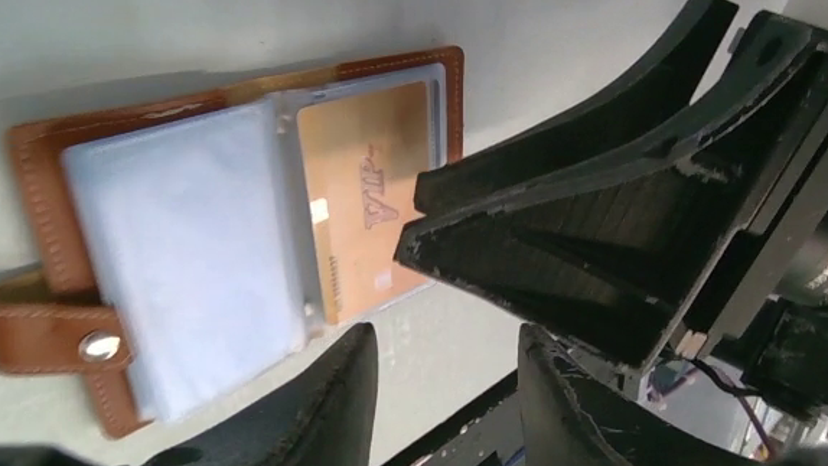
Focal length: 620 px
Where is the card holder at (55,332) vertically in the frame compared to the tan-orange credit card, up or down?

Down.

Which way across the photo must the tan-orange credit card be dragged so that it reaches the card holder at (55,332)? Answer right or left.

Left.

